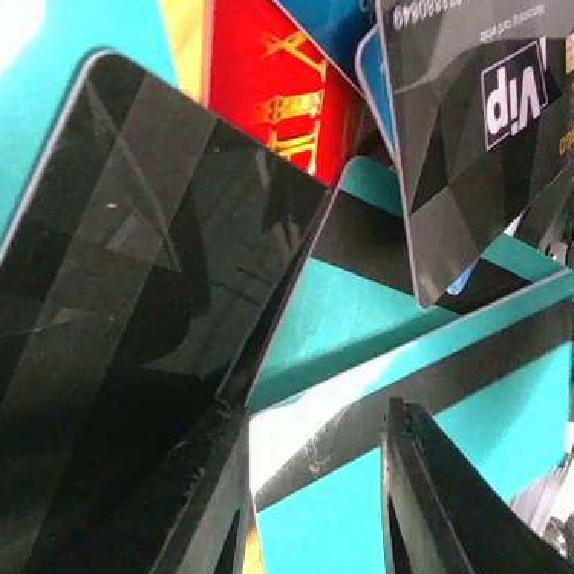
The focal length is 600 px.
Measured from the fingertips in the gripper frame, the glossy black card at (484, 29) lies 2.9 centimetres right, 5.6 centimetres up and 3.8 centimetres forward.
